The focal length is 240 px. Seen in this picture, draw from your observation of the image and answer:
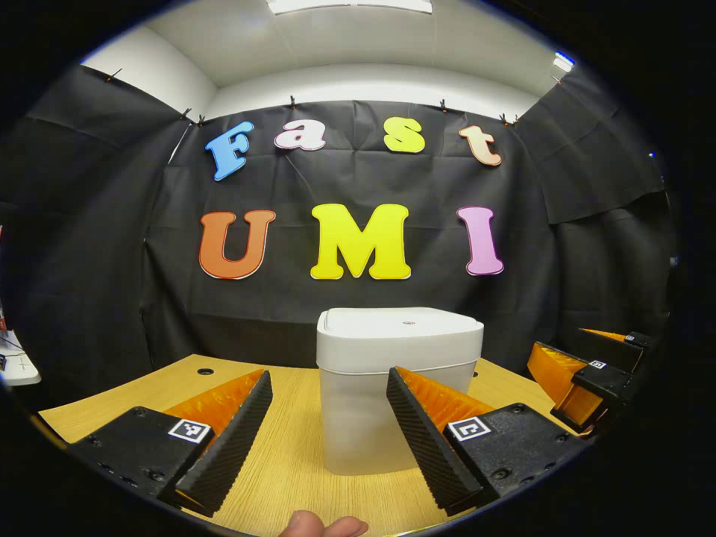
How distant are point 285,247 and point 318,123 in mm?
676

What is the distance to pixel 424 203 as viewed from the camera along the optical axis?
0.857 metres

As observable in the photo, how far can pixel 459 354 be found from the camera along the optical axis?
22.4 cm

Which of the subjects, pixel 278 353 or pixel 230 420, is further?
pixel 278 353

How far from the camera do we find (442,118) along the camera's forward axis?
0.925 meters

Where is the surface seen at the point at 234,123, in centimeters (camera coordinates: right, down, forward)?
(-57.9, -82.5, 85.0)

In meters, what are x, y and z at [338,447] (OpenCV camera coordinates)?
(-0.016, 0.244, 0.208)

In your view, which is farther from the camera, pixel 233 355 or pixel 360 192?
pixel 360 192

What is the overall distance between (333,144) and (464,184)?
0.574 m

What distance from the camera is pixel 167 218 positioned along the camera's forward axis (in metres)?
0.712

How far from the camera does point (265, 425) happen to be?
34.6 cm

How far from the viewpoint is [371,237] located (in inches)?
32.12

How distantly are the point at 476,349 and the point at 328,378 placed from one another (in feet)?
0.545

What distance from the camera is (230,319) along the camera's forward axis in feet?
2.290

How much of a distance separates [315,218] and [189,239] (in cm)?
50.1

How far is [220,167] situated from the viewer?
0.823 m

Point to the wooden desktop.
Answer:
(299, 455)

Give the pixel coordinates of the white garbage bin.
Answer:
[359, 398]

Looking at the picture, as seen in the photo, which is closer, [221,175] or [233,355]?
[233,355]
